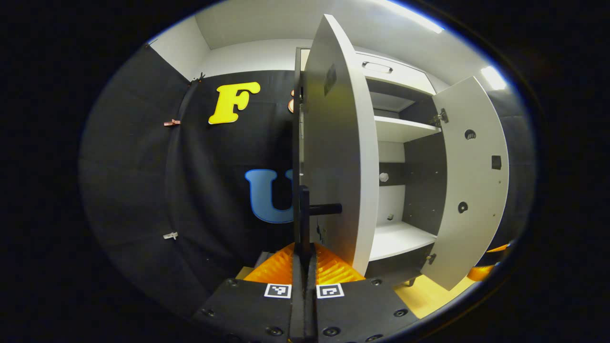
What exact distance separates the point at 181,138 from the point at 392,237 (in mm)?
251

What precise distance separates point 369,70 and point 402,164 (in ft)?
0.36

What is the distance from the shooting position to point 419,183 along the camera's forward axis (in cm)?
11.5

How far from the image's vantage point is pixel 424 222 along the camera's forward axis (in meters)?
0.10

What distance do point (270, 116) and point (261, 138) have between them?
0.102 feet

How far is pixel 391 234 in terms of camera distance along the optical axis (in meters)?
0.11

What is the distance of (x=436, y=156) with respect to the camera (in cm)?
9.0

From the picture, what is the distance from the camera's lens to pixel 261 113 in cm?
15.4

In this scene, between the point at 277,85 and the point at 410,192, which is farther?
the point at 277,85

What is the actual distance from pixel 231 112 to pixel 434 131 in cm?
20.0

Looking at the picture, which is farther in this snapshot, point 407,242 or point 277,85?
point 277,85

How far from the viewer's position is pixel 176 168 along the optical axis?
135 millimetres

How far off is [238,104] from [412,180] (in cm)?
20.9

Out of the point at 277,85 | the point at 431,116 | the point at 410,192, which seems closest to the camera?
the point at 431,116

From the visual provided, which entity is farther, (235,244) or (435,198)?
(235,244)

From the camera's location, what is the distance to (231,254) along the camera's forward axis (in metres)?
0.15

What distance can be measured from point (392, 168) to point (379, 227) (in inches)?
2.73

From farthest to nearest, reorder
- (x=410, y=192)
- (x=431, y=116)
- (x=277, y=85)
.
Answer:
(x=277, y=85)
(x=410, y=192)
(x=431, y=116)

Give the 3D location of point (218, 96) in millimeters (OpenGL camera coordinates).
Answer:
(-110, 110, -143)

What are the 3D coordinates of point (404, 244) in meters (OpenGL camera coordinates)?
(0.072, -0.059, -0.087)

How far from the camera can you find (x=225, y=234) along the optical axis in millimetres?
150

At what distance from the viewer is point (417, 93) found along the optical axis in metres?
0.08

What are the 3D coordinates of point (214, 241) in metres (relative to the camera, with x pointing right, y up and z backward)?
(-0.116, -0.094, -0.147)
